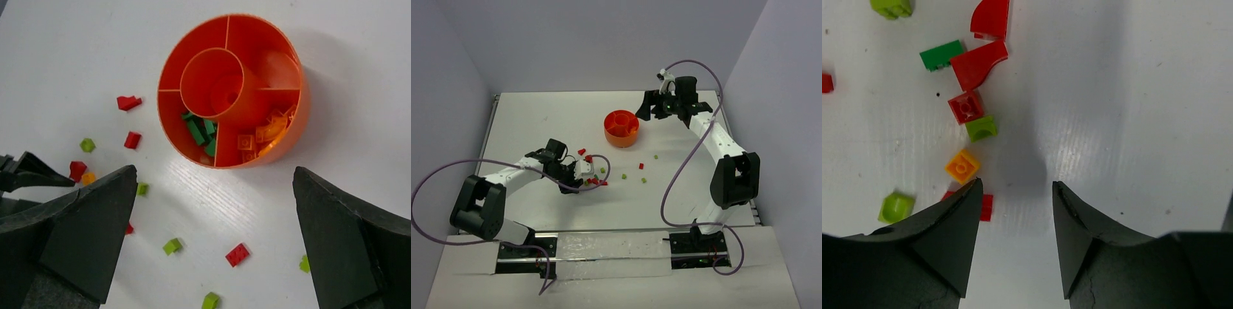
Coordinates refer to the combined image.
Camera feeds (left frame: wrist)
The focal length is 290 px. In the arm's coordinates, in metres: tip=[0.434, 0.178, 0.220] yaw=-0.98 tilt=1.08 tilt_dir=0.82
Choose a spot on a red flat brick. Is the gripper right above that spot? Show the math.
Red flat brick: pixel (238, 254)
Spot straight below the gripper: (291, 178)
Gap right in the image ≈ -0.064 m
Gap up in the image ≈ -0.088 m
Image right, in the arm's axes = (cos(yaw), sin(yaw)) = (cos(-0.98), sin(-0.98)) = (0.557, -0.830)
Image up, in the arm's axes = (-sin(yaw), cos(yaw)) = (0.830, 0.557)
Move = gap right · image right + gap up · image up = -0.064 · (0.557, -0.830) + (-0.088) · (0.830, 0.557) = (-0.109, 0.004) m
Goal = tip + move = (0.434, 0.178) + (-0.109, 0.004) = (0.325, 0.182) m
Distance to move = √((-0.109)² + 0.004²) = 0.109 m
Lined up (within 0.02 m)? 0.109 ≥ 0.02, so no
